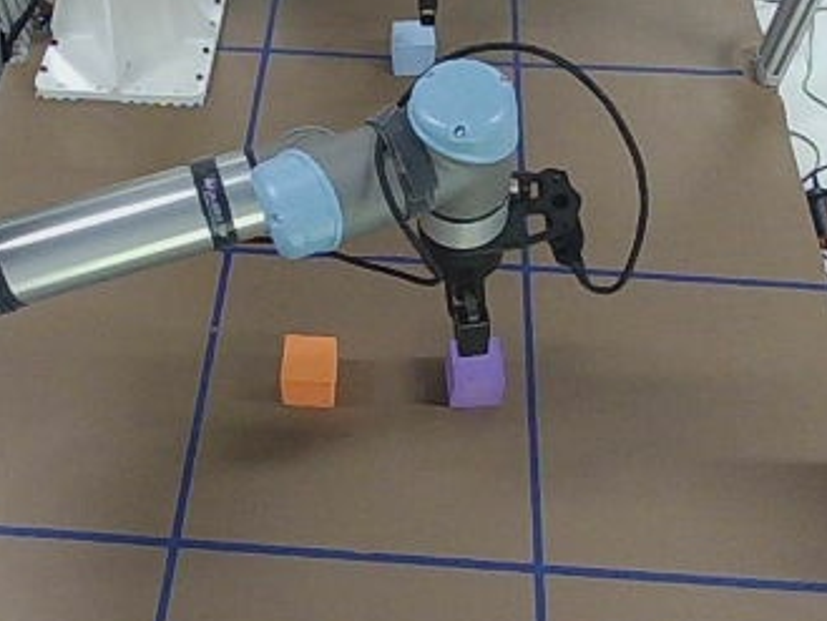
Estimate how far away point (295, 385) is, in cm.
108.9
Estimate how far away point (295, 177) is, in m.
0.640
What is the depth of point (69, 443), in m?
1.085
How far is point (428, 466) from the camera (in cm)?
106.7
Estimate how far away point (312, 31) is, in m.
1.505
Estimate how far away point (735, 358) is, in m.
1.153
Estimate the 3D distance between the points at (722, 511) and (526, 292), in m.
0.352
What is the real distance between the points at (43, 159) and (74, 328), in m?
0.298
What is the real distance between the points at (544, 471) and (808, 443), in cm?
31.5
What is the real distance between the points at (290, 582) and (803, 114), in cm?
114.9
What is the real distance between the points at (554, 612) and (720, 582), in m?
0.185
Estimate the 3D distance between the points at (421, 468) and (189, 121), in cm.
64.0
